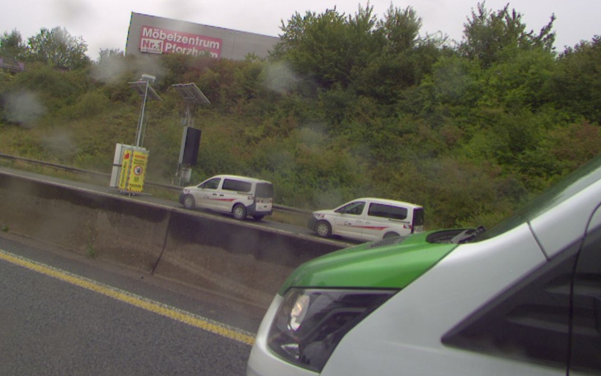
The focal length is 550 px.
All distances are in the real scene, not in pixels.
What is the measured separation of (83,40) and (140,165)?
5157cm

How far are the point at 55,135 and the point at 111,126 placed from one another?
4316mm

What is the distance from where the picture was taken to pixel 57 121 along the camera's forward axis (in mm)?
44583

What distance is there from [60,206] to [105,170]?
87.9 ft

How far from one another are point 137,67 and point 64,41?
28.0m

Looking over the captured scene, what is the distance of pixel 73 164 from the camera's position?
32.9m

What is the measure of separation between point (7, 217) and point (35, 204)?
545 mm

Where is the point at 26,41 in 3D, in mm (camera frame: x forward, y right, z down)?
(73587, -38855, -19892)

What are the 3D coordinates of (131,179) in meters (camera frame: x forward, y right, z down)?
(27.34, -8.58, -0.39)

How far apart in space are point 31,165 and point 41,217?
2940 centimetres

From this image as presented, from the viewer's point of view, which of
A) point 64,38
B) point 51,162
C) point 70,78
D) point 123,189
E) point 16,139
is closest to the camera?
point 123,189

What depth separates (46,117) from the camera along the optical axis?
45.2m

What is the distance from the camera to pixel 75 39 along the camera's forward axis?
71.0 meters

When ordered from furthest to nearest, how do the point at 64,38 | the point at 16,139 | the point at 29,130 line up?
the point at 64,38 > the point at 29,130 > the point at 16,139

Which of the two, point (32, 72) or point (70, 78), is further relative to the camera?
point (70, 78)

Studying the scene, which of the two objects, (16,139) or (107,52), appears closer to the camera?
(16,139)

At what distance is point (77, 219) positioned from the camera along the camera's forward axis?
7.50 meters

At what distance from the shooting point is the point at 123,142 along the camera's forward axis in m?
34.4

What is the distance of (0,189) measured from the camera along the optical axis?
8.31m

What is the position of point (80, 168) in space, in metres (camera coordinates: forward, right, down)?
(31.79, -13.17, -1.08)

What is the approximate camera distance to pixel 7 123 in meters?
46.2

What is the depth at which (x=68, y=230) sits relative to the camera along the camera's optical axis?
24.6 ft

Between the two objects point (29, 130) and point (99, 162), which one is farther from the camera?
point (29, 130)
